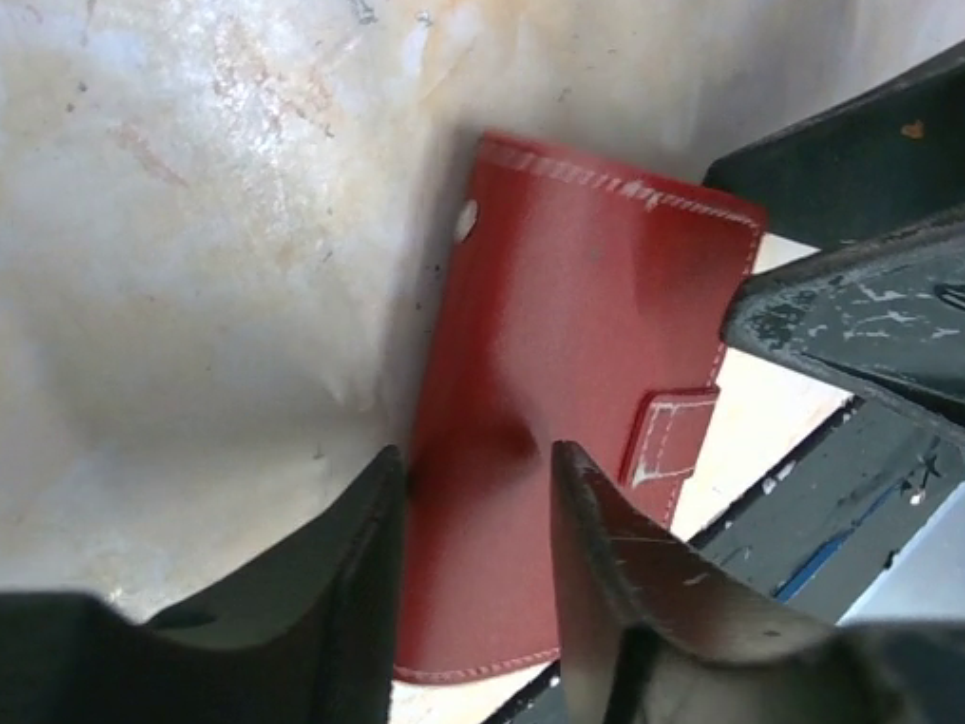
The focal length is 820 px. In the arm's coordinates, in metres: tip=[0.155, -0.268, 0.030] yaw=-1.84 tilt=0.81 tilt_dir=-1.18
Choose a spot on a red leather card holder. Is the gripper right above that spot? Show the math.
Red leather card holder: pixel (601, 265)
Going straight down, the gripper lands at: (477, 458)
Gap right in the image: about 0.026 m
Gap up in the image: about 0.033 m
Image right, in the arm's axes = (cos(yaw), sin(yaw)) = (cos(-1.84), sin(-1.84)) = (-0.266, -0.964)
Image up, in the arm's axes = (-sin(yaw), cos(yaw)) = (0.964, -0.266)
Move = gap right * image right + gap up * image up = 0.026 * (-0.266, -0.964) + 0.033 * (0.964, -0.266) = (0.025, -0.034) m
Goal = tip + move = (0.155, -0.268) + (0.025, -0.034) = (0.180, -0.302) m
Length of the move = sqrt(0.025^2 + (-0.034)^2) = 0.042 m
Lined up (within 0.02 m)? 0.042 >= 0.02, so no
